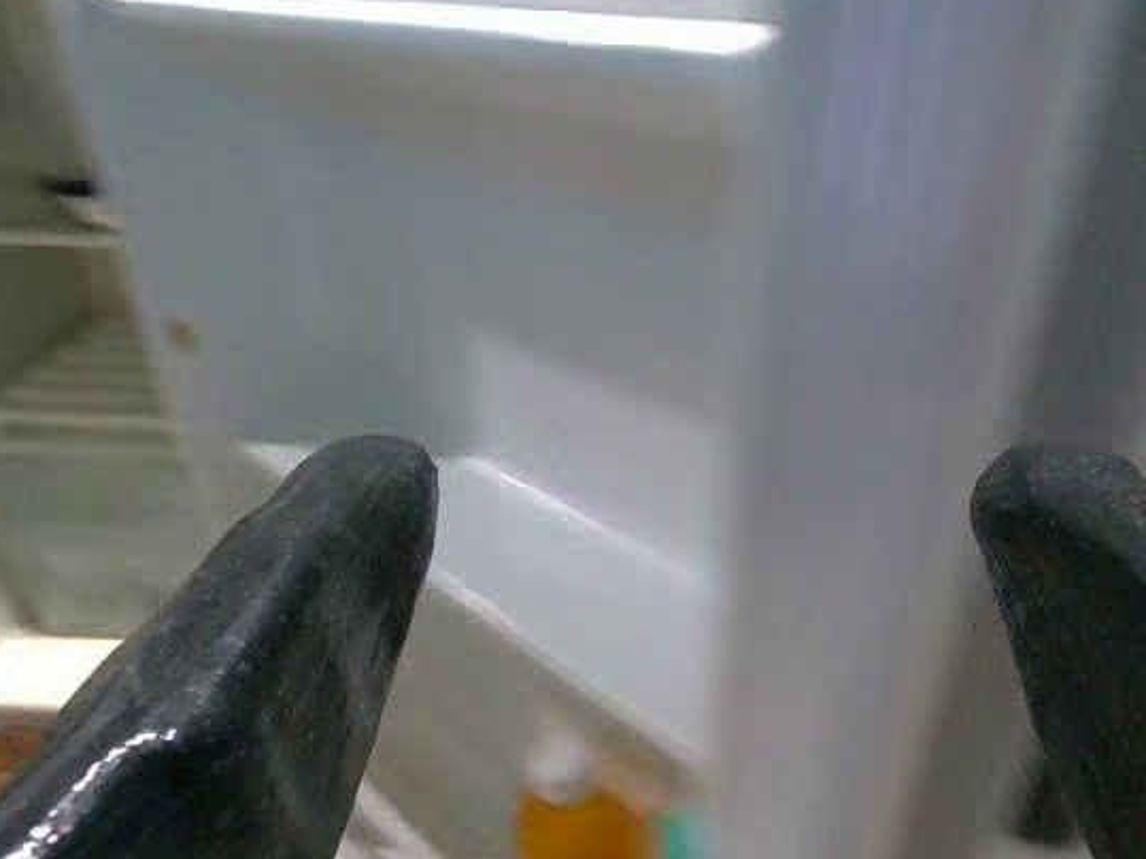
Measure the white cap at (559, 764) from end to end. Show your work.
Physical size ≈ 3.8 cm
Opposite edges: (559, 730), (559, 804)
Size in pixels = 804 - 730 = 74 px
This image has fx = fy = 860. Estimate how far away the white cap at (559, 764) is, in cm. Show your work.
Depth = focal length · physical size / size in pixels = 860 · 3.8 / 74 = 44.2 cm
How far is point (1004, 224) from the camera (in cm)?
18.2
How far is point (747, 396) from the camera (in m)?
0.184
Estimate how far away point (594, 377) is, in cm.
34.1
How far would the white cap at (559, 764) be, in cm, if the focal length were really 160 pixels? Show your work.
Depth = focal length · physical size / size in pixels = 160 · 3.8 / 74 = 8.2 cm
